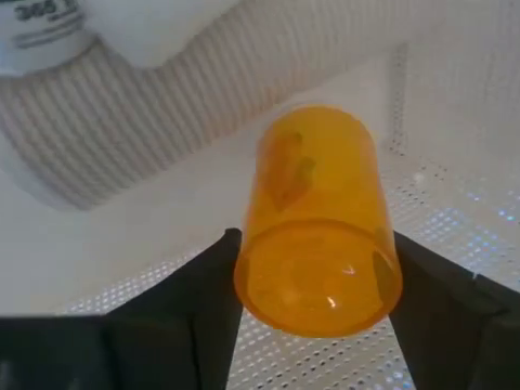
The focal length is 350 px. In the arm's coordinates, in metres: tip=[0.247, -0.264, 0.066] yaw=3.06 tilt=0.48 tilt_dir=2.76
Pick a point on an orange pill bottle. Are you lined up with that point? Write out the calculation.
Orange pill bottle: pixel (316, 221)
Where the gripper would land: (306, 254)
Gap right in the image ≈ -0.010 m, ignoring height (the point only appears right of the landing spot because of the viewpoint)
Gap up in the image ≈ 0.026 m
Image right, in the arm's axes = (cos(yaw), sin(yaw)) = (cos(3.06), sin(3.06)) = (-0.997, 0.082)
Image up, in the arm's axes = (-sin(yaw), cos(yaw)) = (-0.082, -0.997)
Move = gap right × image right + gap up × image up = -0.010 × (-0.997, 0.082) + 0.026 × (-0.082, -0.997) = (0.008, -0.027) m
Goal = tip + move = (0.247, -0.264) + (0.008, -0.027) = (0.255, -0.291) m
Distance to move = √(0.008² + (-0.027)²) = 0.028 m
Lined up (within 0.02 m)? 0.028 ≥ 0.02, so no
